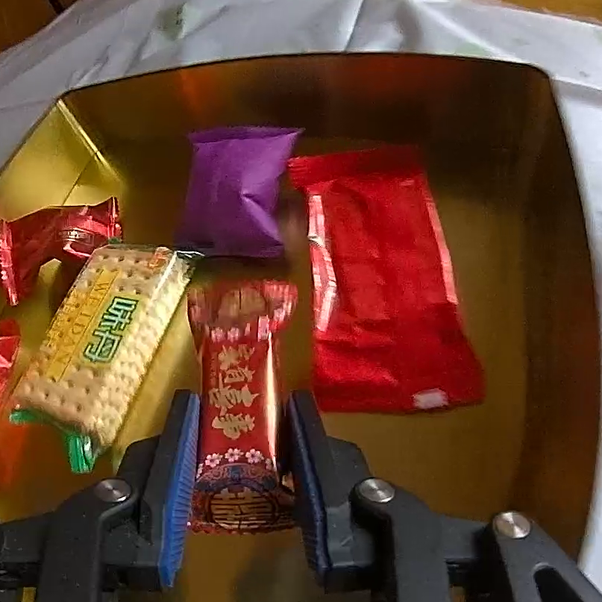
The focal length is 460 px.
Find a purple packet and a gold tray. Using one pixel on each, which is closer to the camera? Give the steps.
Purple packet: at (236, 193), depth: about 19.5 cm
Gold tray: at (568, 238), depth: about 12.6 cm
Compare the depths: 12.6 < 19.5
Closer: gold tray
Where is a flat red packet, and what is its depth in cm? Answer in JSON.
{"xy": [385, 283], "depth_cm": 16.5}
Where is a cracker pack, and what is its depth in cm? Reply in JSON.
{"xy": [101, 342], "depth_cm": 18.2}
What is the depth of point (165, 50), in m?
0.352
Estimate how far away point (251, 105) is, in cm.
23.1
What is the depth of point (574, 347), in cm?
11.0
